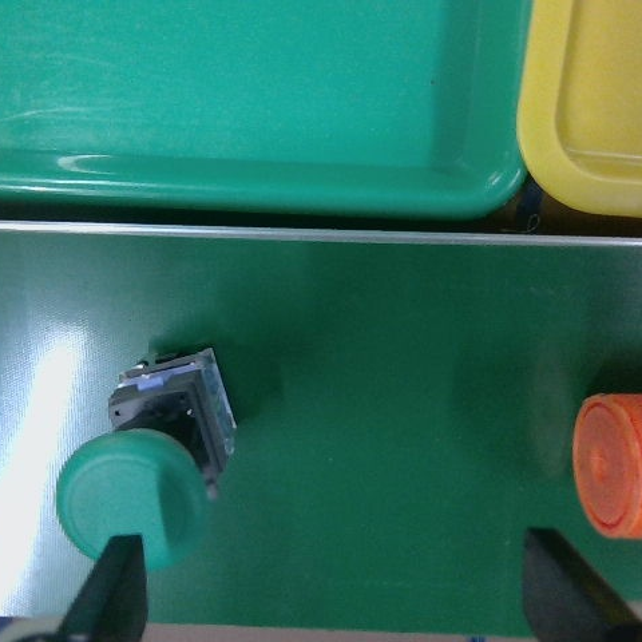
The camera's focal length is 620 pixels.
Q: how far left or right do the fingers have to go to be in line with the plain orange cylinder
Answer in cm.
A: right: 9.3 centimetres
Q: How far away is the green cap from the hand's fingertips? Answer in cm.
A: 5.3 centimetres
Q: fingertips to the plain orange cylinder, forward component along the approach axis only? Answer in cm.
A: 2.6 centimetres
